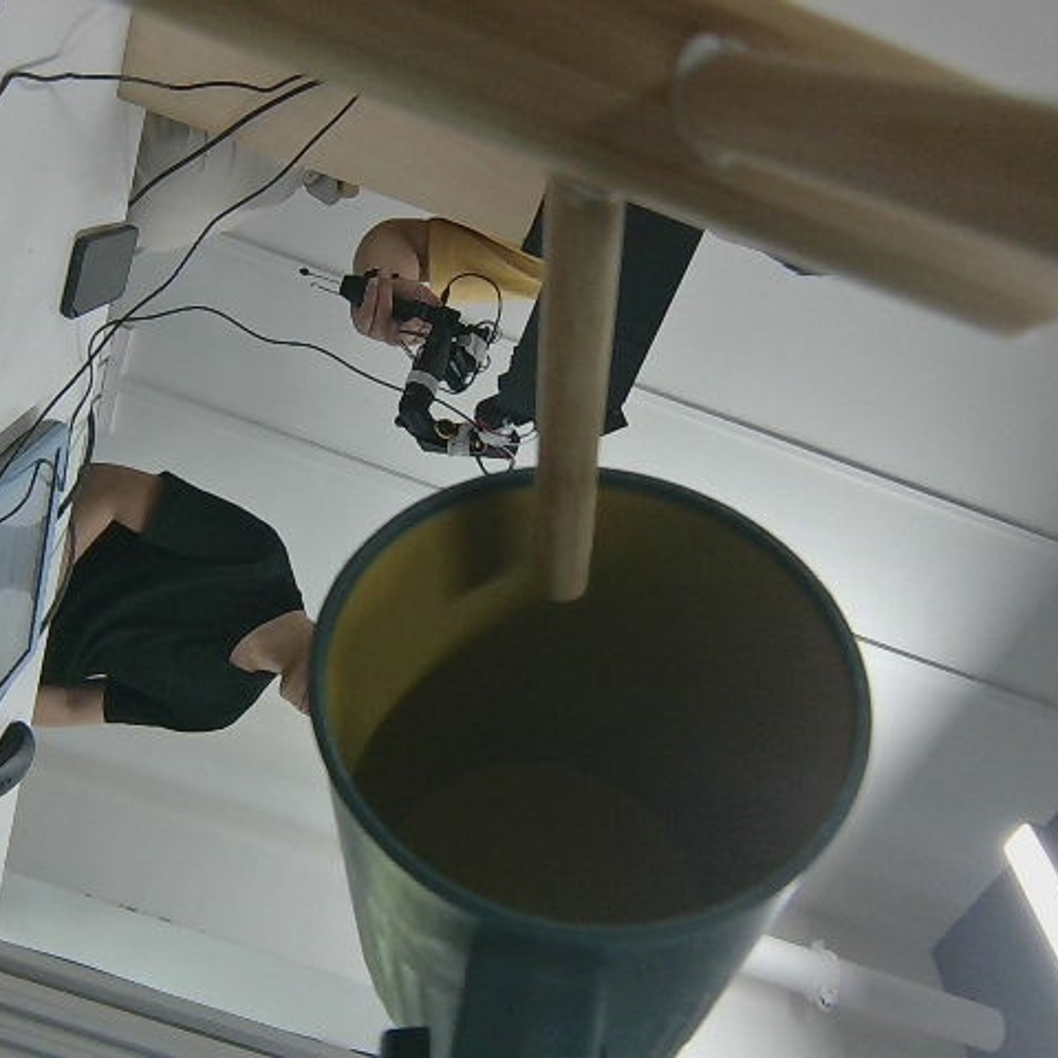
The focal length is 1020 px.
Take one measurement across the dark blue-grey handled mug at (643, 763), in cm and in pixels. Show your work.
Actual span ≈ 7.0 cm
Endpoints: (325, 763), (865, 763)
Span in the image = 865 - 325 = 540 px
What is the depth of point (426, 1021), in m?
0.141
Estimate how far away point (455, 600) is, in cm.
17.3
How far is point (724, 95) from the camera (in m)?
0.097
